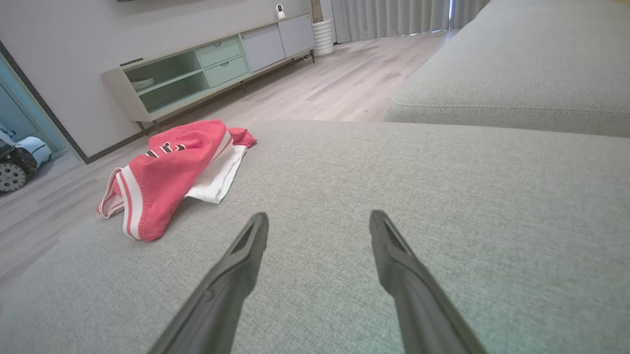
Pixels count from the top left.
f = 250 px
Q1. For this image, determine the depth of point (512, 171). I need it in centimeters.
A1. Looks like 20.2 cm.

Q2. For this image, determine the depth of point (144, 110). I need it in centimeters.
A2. Looks like 176.6 cm.

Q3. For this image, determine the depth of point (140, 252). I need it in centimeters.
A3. Looks like 23.5 cm.

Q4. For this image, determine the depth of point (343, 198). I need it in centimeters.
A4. Looks like 22.1 cm.

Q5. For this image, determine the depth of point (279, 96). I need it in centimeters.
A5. Looks like 213.6 cm.

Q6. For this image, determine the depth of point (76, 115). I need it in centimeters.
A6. Looks like 172.6 cm.

